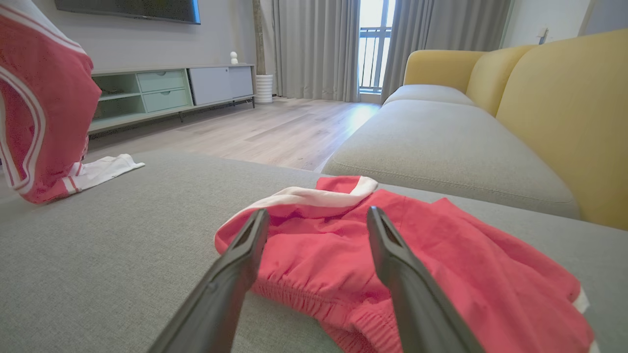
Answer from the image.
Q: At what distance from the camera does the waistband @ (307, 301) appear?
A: 15.9cm
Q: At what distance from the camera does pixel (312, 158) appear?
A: 156.0cm
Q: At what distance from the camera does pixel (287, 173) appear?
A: 44.5cm
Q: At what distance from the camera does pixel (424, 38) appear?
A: 294.0cm
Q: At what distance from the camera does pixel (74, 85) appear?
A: 35.0cm
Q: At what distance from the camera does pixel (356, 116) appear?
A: 270.3cm
